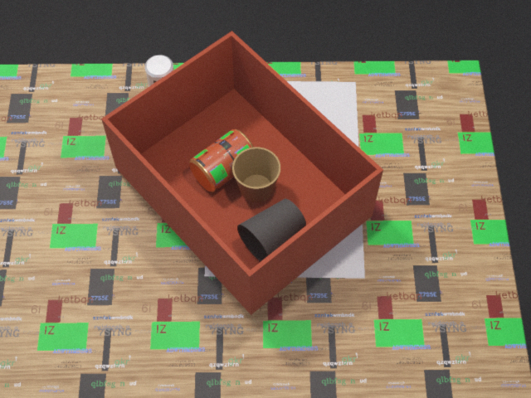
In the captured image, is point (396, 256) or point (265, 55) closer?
point (396, 256)

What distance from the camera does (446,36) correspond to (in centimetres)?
286.7

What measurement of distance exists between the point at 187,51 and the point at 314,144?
1.354 m

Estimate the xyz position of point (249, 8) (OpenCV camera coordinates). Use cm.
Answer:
(-5.6, -65.6, 292.3)

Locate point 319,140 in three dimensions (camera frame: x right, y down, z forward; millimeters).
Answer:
(99, -107, 1553)

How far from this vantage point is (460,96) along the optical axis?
5.654ft

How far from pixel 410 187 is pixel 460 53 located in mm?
1350

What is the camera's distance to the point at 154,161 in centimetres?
164.4

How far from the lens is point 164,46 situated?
9.327 feet

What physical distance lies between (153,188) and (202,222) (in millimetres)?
156

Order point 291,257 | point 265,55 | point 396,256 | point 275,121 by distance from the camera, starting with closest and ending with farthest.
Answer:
point 291,257 → point 396,256 → point 275,121 → point 265,55

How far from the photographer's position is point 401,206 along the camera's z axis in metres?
1.601

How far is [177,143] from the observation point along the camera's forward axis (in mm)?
1665

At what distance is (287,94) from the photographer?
1.545 m

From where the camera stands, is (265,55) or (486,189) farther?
(265,55)

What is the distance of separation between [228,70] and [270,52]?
1.196 meters

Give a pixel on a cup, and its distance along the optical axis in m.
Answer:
(256, 173), 1.623 m

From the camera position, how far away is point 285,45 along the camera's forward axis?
284.7cm
